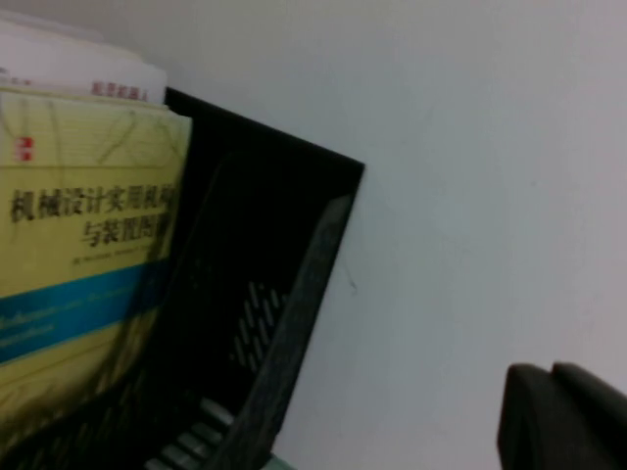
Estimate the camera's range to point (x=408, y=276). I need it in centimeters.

approximately 46.8 centimeters

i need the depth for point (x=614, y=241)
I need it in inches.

approximately 16.0 inches

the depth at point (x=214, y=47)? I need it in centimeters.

approximately 50.5 centimeters

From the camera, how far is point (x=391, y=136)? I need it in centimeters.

approximately 46.0 centimeters

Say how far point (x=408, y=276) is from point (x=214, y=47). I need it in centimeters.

approximately 25.3 centimeters

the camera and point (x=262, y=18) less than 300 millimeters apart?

no

